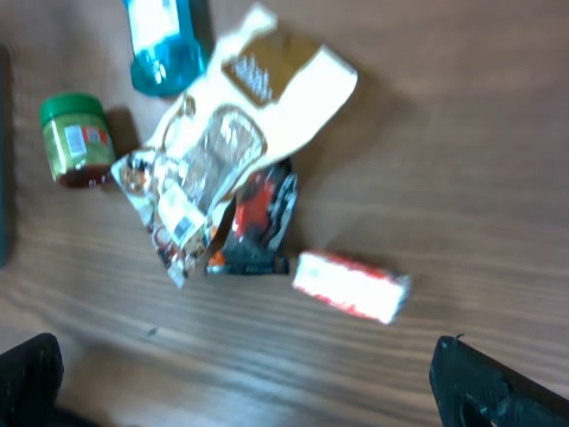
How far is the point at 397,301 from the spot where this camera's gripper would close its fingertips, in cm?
18.2

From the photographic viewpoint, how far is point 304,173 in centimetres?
33.4

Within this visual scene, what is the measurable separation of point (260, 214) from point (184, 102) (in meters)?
0.140

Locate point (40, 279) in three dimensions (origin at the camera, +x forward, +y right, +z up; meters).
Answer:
(0.464, -0.313, -0.085)

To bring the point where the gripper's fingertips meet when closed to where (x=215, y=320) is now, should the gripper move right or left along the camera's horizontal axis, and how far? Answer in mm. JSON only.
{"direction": "left", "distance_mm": 57}

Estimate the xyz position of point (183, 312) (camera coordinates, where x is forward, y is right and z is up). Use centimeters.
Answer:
(37.9, -10.3, -10.0)

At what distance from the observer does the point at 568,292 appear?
0.267 m

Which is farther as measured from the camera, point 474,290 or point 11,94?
point 11,94

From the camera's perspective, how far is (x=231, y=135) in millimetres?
314

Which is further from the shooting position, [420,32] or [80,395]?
[80,395]

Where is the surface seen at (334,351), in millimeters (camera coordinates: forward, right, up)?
(322, 40, -114)

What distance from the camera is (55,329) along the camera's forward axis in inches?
17.82

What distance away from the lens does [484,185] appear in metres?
0.285

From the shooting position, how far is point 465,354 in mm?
85

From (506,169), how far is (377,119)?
0.317 ft

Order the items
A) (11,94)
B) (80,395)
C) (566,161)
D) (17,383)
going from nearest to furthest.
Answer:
(17,383)
(566,161)
(80,395)
(11,94)

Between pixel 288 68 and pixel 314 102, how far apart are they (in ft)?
0.131

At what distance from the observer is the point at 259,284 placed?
0.348m

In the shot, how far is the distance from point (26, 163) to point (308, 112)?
410 millimetres

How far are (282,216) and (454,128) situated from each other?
14.6 cm

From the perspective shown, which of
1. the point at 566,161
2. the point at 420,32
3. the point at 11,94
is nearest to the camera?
the point at 566,161

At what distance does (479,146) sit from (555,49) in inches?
2.97

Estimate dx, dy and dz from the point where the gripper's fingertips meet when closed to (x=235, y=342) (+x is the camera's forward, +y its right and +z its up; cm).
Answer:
(26.2, -3.7, -8.6)

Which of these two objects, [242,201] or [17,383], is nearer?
[17,383]

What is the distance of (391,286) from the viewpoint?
25.5 centimetres

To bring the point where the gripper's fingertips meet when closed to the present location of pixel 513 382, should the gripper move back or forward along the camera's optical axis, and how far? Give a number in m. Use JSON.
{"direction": "back", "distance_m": 0.022}

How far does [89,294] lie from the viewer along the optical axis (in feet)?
1.409
